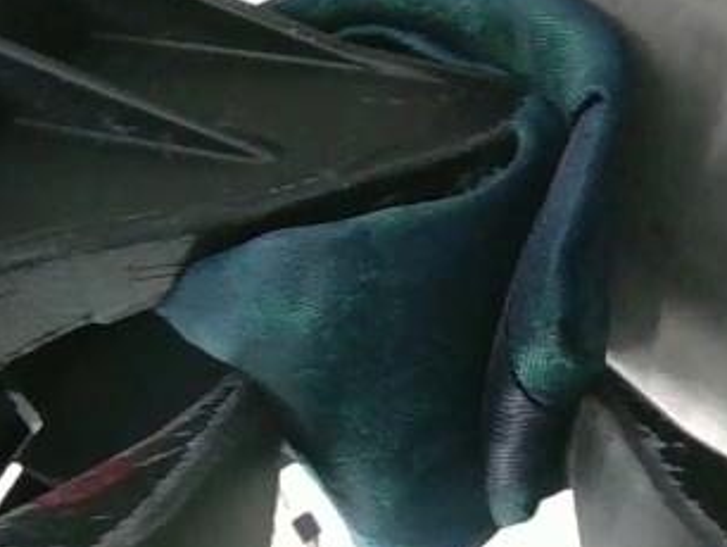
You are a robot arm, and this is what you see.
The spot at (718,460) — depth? 3.8 in
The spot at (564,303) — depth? 4.5 in
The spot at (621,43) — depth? 4.4 in
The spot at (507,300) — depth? 4.9 in
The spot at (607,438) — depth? 4.4 in
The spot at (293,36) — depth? 5.5 in
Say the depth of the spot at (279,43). 5.6 in
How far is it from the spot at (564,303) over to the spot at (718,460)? 1.1 in
